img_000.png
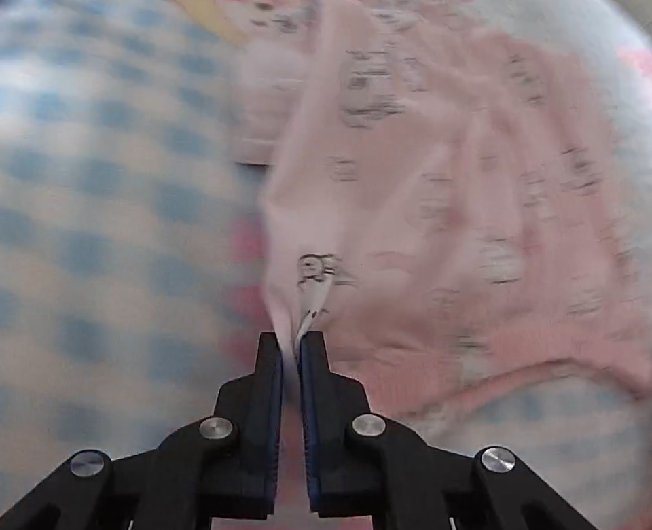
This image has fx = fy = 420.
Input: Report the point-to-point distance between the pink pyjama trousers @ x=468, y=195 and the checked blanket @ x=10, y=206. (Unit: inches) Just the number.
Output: 7.7
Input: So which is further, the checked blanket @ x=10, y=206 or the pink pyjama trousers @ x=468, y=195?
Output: pink pyjama trousers
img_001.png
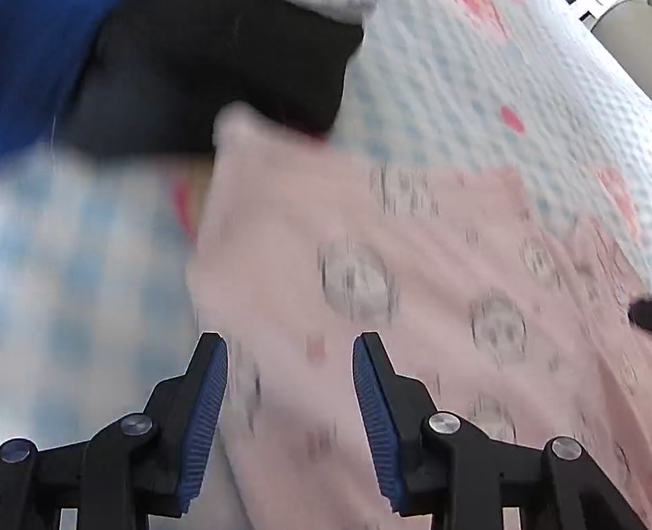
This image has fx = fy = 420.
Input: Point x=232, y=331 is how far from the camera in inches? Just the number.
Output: 5.9
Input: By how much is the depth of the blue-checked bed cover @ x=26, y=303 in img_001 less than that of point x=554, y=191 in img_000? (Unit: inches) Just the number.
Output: 5.5
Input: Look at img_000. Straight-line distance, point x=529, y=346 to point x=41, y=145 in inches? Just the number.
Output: 8.9
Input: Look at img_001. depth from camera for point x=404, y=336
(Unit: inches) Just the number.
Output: 7.3
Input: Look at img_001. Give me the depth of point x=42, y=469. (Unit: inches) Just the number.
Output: 2.3
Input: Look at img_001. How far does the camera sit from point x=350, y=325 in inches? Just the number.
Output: 6.9
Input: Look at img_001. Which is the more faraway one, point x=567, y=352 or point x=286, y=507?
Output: point x=567, y=352
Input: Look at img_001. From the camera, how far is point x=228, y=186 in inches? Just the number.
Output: 6.8
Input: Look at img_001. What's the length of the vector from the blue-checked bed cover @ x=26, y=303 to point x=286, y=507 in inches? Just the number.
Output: 4.4
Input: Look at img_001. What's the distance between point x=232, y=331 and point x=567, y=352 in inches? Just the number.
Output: 8.3
